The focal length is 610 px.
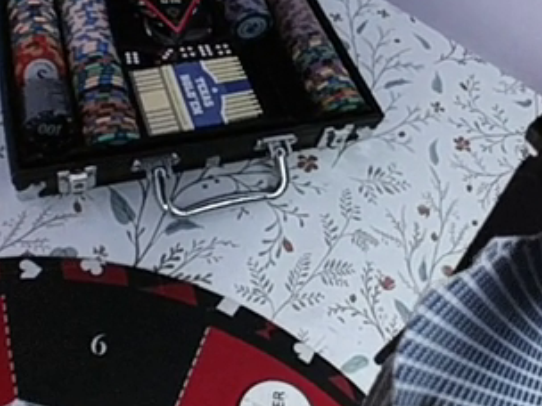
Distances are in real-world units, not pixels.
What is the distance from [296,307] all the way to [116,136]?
0.17 metres

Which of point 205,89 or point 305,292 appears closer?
point 305,292

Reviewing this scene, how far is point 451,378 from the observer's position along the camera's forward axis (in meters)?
0.09

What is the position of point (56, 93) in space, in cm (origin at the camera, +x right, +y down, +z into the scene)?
(-15.4, -7.3, 40.9)

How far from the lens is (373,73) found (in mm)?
567

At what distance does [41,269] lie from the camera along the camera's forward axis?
1.246 ft

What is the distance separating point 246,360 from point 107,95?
0.20 metres

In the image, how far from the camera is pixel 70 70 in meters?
0.43

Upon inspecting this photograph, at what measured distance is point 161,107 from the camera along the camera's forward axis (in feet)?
1.46

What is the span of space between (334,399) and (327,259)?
10.7 centimetres

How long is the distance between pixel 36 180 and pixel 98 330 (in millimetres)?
105

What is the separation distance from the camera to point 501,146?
1.844ft

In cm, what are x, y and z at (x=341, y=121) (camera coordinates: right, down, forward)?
(5.5, -6.4, 47.4)

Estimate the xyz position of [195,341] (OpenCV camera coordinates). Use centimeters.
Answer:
(-5.0, 8.8, 38.4)

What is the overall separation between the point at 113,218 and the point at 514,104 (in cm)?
43.2

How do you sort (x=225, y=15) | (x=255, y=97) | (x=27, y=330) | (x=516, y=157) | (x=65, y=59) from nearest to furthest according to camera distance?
1. (x=27, y=330)
2. (x=65, y=59)
3. (x=255, y=97)
4. (x=225, y=15)
5. (x=516, y=157)

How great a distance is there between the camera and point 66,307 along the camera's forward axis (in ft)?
1.22

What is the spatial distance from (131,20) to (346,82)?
191mm

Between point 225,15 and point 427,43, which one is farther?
point 427,43

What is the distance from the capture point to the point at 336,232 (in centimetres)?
46.0

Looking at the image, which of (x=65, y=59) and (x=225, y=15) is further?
(x=225, y=15)

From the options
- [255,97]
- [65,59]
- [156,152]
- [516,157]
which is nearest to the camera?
[156,152]

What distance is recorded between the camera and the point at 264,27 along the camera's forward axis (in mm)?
521
